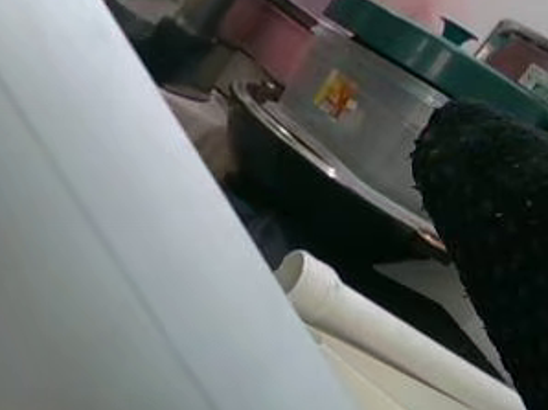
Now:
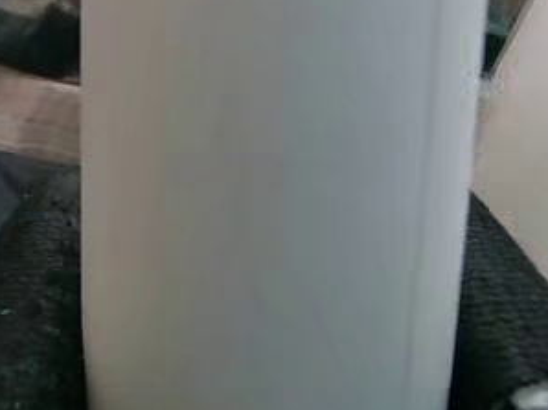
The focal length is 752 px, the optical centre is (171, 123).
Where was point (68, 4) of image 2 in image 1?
[182, 20]
